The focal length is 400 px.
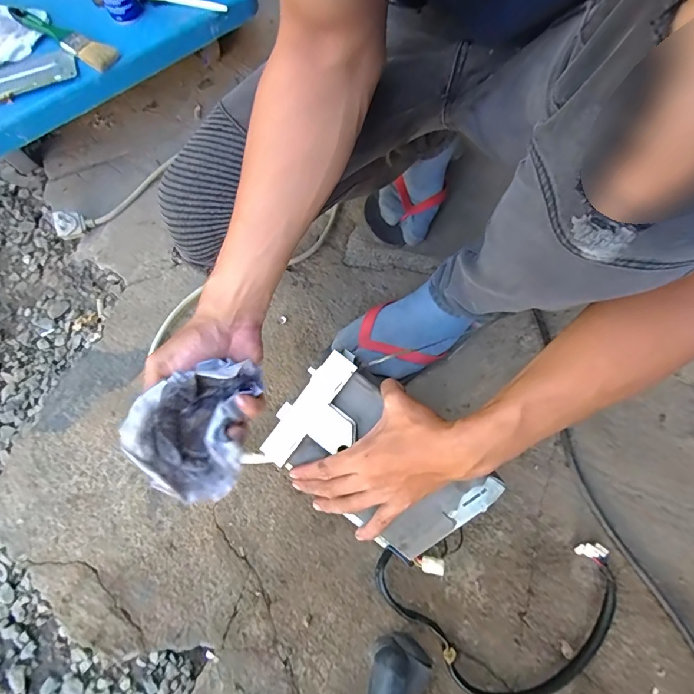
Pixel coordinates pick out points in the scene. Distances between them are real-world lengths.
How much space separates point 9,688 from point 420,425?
0.573 m

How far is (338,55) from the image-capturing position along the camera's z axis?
0.309 metres

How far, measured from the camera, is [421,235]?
68.9cm

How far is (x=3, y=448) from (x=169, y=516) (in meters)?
0.267

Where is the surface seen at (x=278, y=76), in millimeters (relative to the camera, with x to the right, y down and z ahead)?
(-57, -221, 318)

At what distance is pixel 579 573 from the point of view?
55.5 centimetres

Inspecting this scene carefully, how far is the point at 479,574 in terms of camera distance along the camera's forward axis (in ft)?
1.783

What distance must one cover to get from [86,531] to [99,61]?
66.1cm

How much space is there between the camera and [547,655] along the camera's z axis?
519 millimetres

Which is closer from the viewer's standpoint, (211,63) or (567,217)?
(567,217)

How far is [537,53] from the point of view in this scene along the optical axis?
0.280 m

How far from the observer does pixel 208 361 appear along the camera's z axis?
14.86 inches

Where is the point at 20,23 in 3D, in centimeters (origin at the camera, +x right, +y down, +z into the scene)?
(-50.5, -49.9, 57.7)

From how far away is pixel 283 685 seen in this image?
1.590ft

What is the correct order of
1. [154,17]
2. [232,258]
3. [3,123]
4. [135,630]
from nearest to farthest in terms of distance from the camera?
1. [232,258]
2. [135,630]
3. [3,123]
4. [154,17]

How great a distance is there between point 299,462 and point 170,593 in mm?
235

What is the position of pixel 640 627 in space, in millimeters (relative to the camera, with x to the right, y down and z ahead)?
(366, 350, 545)

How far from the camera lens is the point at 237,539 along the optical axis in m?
0.527

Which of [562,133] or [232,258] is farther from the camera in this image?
[232,258]

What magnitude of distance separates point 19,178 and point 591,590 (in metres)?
1.133

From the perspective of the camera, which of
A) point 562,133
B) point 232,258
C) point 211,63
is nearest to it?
point 562,133

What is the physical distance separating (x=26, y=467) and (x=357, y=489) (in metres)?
0.451

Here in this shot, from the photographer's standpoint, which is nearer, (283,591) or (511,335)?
(283,591)
